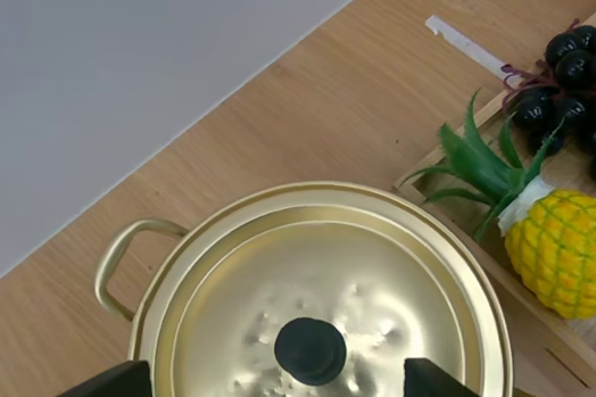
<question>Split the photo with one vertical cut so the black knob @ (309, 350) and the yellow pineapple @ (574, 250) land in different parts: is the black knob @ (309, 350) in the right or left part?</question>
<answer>left</answer>
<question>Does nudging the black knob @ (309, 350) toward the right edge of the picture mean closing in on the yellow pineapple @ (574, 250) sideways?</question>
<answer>yes</answer>
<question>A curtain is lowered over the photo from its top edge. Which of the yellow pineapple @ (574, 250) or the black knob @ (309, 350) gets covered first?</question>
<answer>the yellow pineapple</answer>
